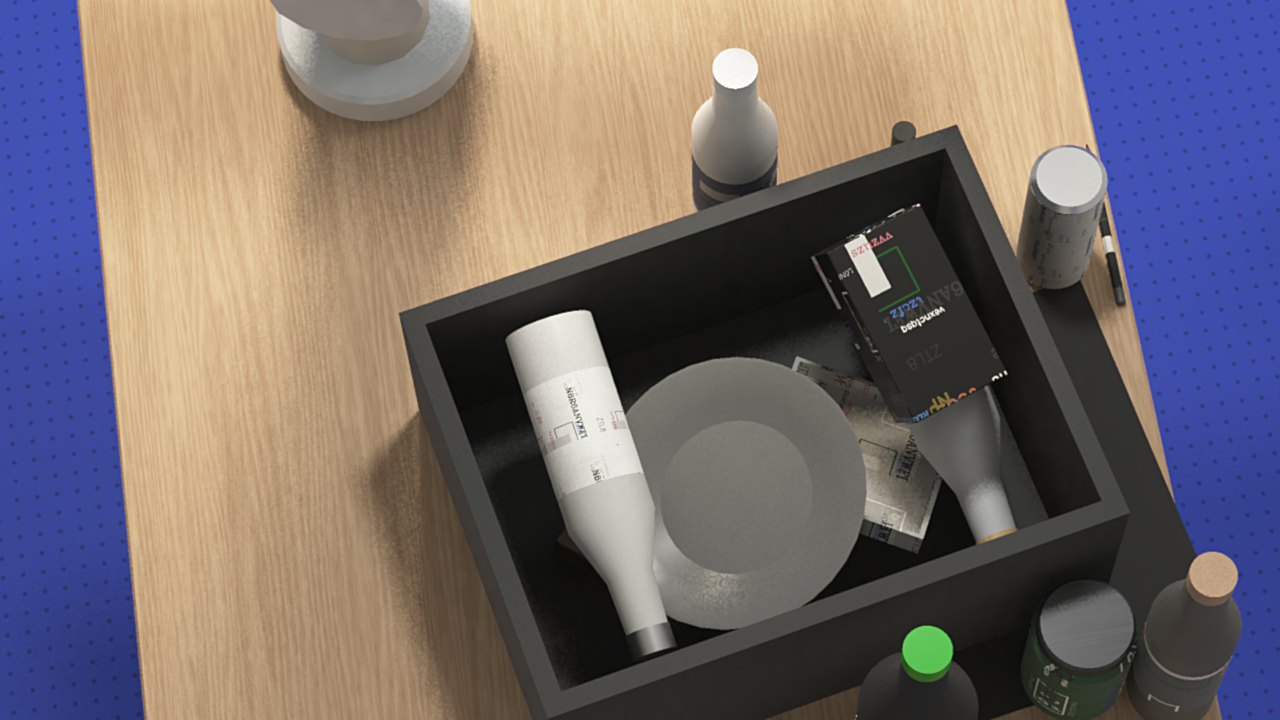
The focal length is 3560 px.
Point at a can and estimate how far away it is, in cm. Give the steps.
Position in the image: (1061, 216)
Edge pixels: (1024, 210), (1098, 223)
Span in the image = √((1098 − 1024)² + (223 − 210)²) = 75 px
Real span ≈ 5.2 cm
Distance = focal length × real span / span in the image = 3560 × 5.2 / 75 = 246.8 cm
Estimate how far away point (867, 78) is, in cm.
262.6
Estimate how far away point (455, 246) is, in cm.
258.0
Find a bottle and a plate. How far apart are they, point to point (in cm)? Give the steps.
Bottle: at (1187, 643), depth ≈ 228.3 cm
Plate: at (746, 489), depth ≈ 238.7 cm
Gap in the image plane ≈ 29.5 cm
Depth gap = 238.7 − 228.3 = 10.4 cm
Straight-line distance = √(gap in the image plane² + depth gap²) = √(29.5² + 10.4²) = 31.3 cm
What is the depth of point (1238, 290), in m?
3.45
